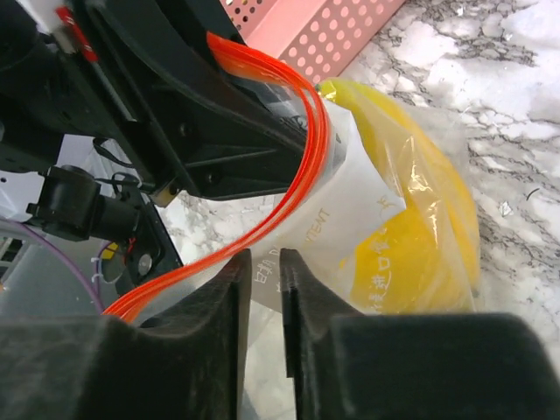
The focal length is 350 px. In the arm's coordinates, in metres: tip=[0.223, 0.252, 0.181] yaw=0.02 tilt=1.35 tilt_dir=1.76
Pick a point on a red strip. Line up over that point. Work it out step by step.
Red strip: pixel (66, 15)
Going straight down, the gripper lands at: (265, 253)
Offset right in the image ≈ -0.019 m
Offset up in the image ≈ 0.068 m
Image right, in the arm's axes = (cos(yaw), sin(yaw)) = (cos(0.02), sin(0.02)) = (1.000, 0.020)
Image up, in the arm's axes = (-sin(yaw), cos(yaw)) = (-0.020, 1.000)
Move = offset right × image right + offset up × image up = -0.019 × (1.000, 0.020) + 0.068 × (-0.020, 1.000) = (-0.020, 0.068) m
Goal = tip + move = (0.223, 0.252) + (-0.020, 0.068) = (0.203, 0.320) m
Length of the move = √((-0.020)² + 0.068²) = 0.071 m
Lined up already (within 0.02 m)? 0.071 ≥ 0.02, so no
